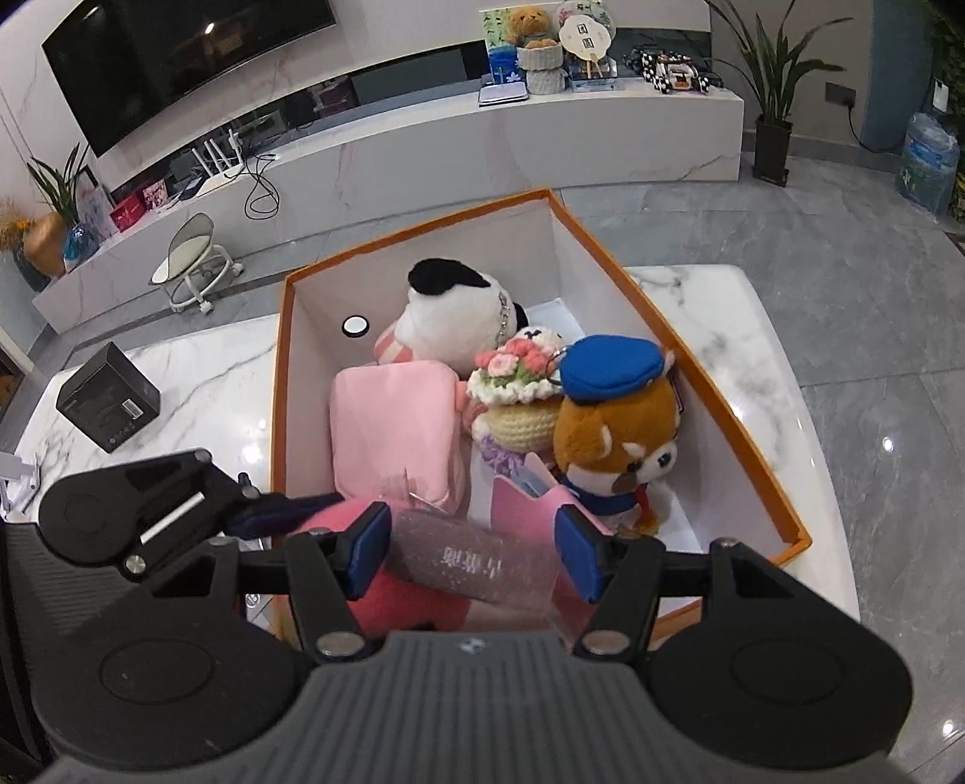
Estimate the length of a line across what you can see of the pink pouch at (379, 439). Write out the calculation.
Physical size: about 8.5 cm
Endpoints: (332, 443), (459, 435)
Size in the image = sqrt((459 - 332)^2 + (443 - 435)^2) = 127 px
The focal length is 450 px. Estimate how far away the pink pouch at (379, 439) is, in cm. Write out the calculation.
Depth = focal length * physical size / size in the image = 450 * 8.5 / 127 = 30.1 cm
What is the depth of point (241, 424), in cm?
39.7
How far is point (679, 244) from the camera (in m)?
1.036
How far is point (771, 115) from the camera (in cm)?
101.4
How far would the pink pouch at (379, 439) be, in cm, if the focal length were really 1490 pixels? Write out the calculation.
Depth = focal length * physical size / size in the image = 1490 * 8.5 / 127 = 99.7 cm
